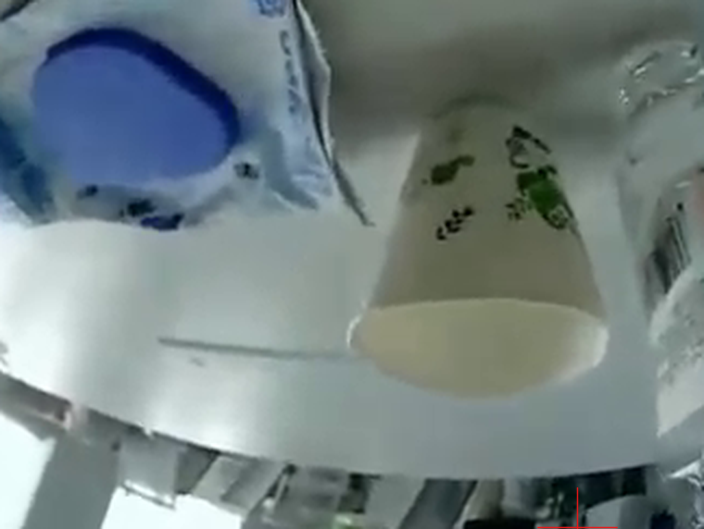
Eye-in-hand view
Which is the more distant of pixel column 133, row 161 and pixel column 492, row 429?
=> Pixel column 492, row 429
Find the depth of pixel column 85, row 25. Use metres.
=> 0.13 m
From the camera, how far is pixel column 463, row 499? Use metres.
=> 1.41 m
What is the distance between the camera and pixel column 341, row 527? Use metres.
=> 2.87 m
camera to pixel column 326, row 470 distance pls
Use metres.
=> 2.92 m
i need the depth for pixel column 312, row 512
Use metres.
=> 2.80 m
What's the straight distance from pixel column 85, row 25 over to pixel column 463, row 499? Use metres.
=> 1.64 m
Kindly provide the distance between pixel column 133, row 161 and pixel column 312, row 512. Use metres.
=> 3.15 m
